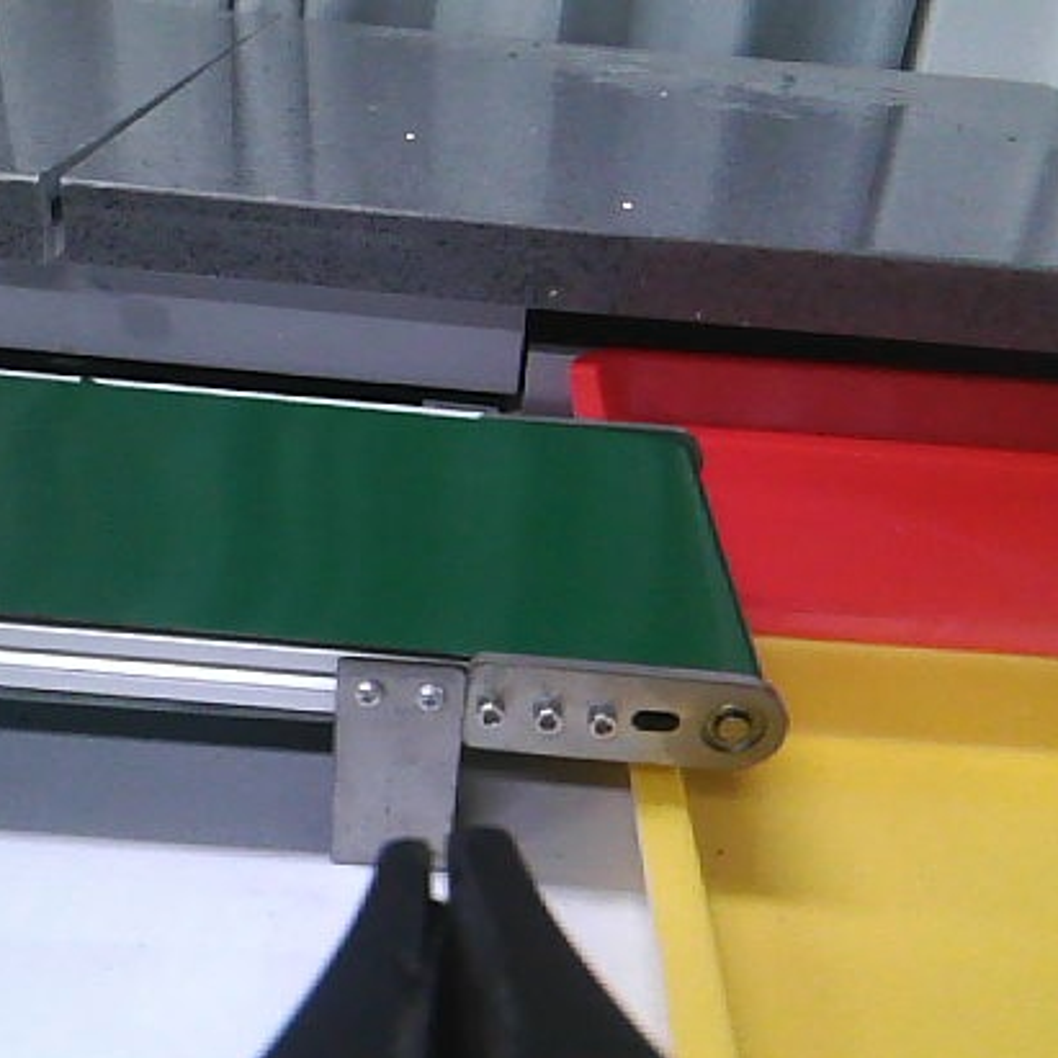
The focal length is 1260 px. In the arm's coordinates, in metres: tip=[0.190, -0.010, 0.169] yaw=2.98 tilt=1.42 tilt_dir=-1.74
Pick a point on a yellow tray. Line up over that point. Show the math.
Yellow tray: at (966, 928)
Where the gripper would land: below the picture
Gap right in the picture ~ 0.148 m
Gap up in the picture ~ 0.170 m
Picture right, in the arm's axes = (cos(yaw), sin(yaw)) = (cos(2.98), sin(2.98)) = (-0.987, 0.161)
Picture up, in the arm's axes = (-sin(yaw), cos(yaw)) = (-0.161, -0.987)
Move = gap right * picture right + gap up * picture up = 0.148 * (-0.987, 0.161) + 0.170 * (-0.161, -0.987) = (-0.173, -0.144) m
Goal = tip + move = (0.190, -0.010) + (-0.173, -0.144) = (0.017, -0.154) m
Length of the move = sqrt((-0.173)**2 + (-0.144)**2) = 0.225 m
Lined up to begin with (within 0.02 m)? 0.225 >= 0.02, so no
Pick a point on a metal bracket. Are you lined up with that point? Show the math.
Metal bracket: at (400, 709)
Where the gripper would land: below the picture
Gap right in the picture ~ -0.007 m
Gap up in the picture ~ 0.182 m
Picture right, in the arm's axes = (cos(yaw), sin(yaw)) = (cos(2.98), sin(2.98)) = (-0.987, 0.161)
Picture up, in the arm's axes = (-sin(yaw), cos(yaw)) = (-0.161, -0.987)
Move = gap right * picture right + gap up * picture up = -0.007 * (-0.987, 0.161) + 0.182 * (-0.161, -0.987) = (-0.022, -0.181) m
Goal = tip + move = (0.190, -0.010) + (-0.022, -0.181) = (0.168, -0.191) m
Length of the move = sqrt((-0.022)**2 + (-0.181)**2) = 0.182 m
Lined up (within 0.02 m)? 0.182 >= 0.02, so no
